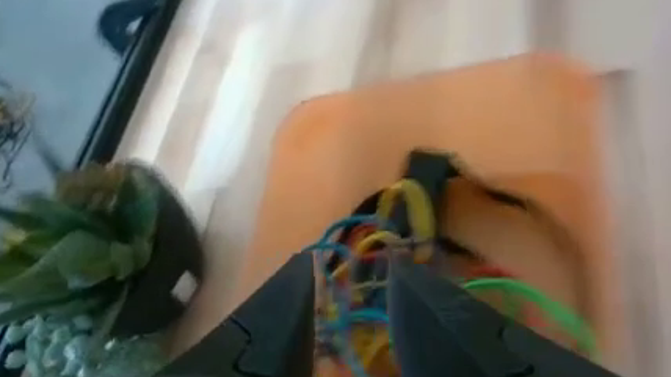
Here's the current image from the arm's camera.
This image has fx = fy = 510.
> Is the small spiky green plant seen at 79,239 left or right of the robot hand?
left
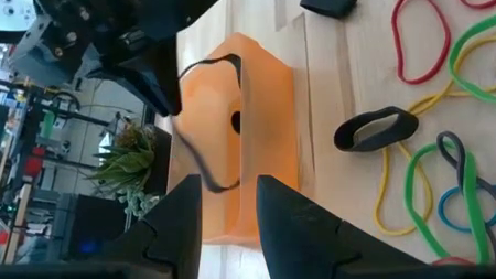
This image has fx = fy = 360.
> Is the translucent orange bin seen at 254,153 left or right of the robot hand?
right
